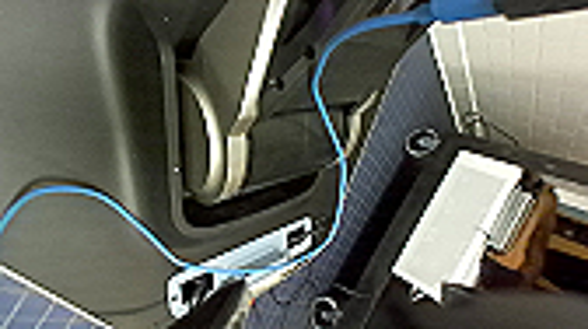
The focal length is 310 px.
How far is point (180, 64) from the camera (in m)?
0.259
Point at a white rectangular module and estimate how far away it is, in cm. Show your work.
Position in the image: (442, 253)
Endpoints: (423, 292), (496, 161)
Apparent span = √((496 - 423)² + (292 - 161)²) = 150 px
Real span ≈ 55.1 cm
Depth = focal length × real span / apparent span = 310 × 55.1 / 150 = 113.9 cm
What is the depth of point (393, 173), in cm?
143.1
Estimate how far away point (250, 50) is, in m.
0.214
